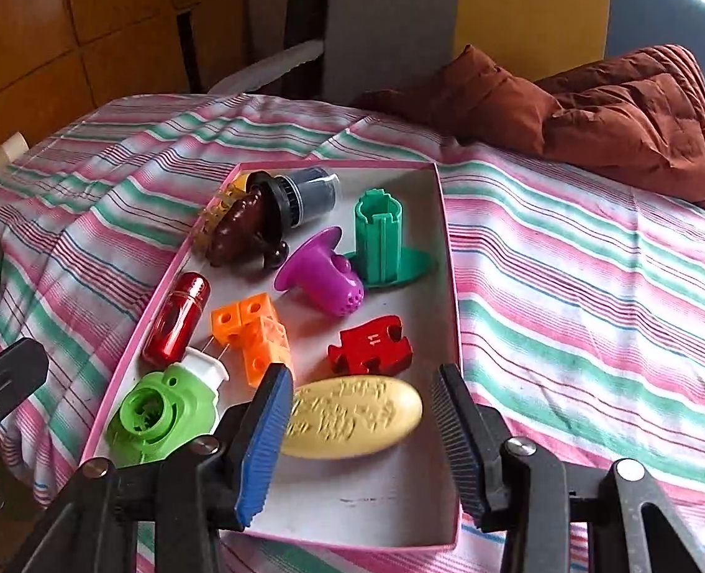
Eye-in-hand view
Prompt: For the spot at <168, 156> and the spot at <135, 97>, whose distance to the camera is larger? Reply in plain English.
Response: When the spot at <168, 156> and the spot at <135, 97> are compared by camera distance, the farther is the spot at <135, 97>.

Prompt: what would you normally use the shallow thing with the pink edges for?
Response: it's for holding or carrying small things together.

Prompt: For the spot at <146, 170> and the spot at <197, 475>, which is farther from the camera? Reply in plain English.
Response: Of the spot at <146, 170> and the spot at <197, 475>, the one sitting further away is the spot at <146, 170>.

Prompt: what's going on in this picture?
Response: a two-fingered gripper is held over a shallow pink-edged tray of colourful plastic toys and small objects, sitting on a striped cloth.

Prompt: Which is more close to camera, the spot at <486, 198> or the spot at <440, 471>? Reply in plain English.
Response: Of the spot at <440, 471> and the spot at <486, 198>, the one nearer the lens is the spot at <440, 471>.

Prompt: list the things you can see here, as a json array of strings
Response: ["pink-edged tray", "yellow oval object with raised markings", "red puzzle-shaped piece", "orange cubes", "green plastic piece with a white end", "shiny red cylinder", "purple plastic piece", "teal plastic piece", "dark brown toy", "clear container with a black ridged rim", "striped cloth", "brown quilted fabric", "gripper fingers"]

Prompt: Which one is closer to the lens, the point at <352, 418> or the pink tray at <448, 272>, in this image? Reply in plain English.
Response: In this photo, of the point at <352, 418> and the pink tray at <448, 272>, the one closer to the camera is the point at <352, 418>.

